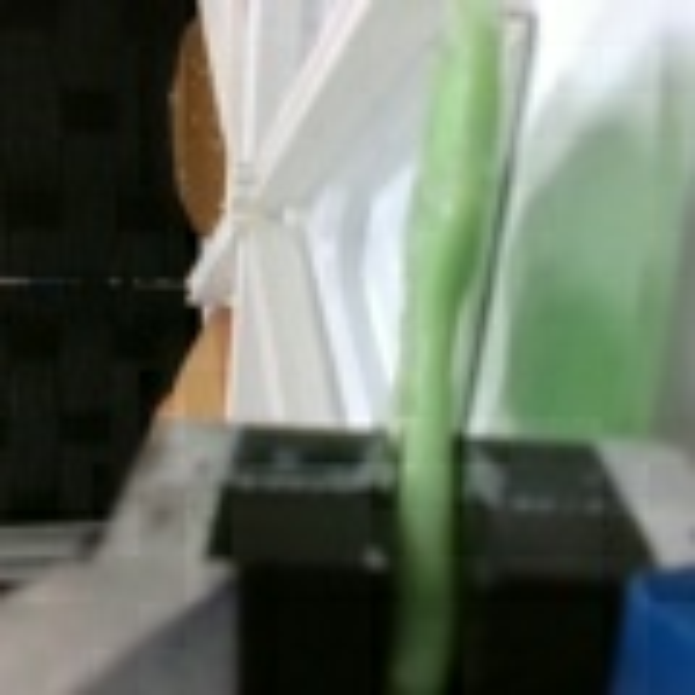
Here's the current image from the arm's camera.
Seen from the camera, which is farther off, the lettuce at [437, 379] or the spot at [309, 280]?
The spot at [309, 280].
Of the two, the spot at [31, 234] and the spot at [663, 228], which one is farther back?
The spot at [31, 234].
What's the z-distance of the spot at [611, 396] from the camera in mm? Roughly is fine.
~72mm.
Depth of the spot at [576, 361] from the viewer in mm? Roughly is fine.
~80mm.
how far between the spot at [576, 361] and the lettuce at [437, 379]
[mm] Roughly is fine.
~13mm.
How far away from the viewer does the spot at [385, 43] sit in mm? Roughly is fine.
~115mm.
Can you measure the spot at [309, 280] to the spot at [385, 43] in mm? Roughly is fine.
~66mm.
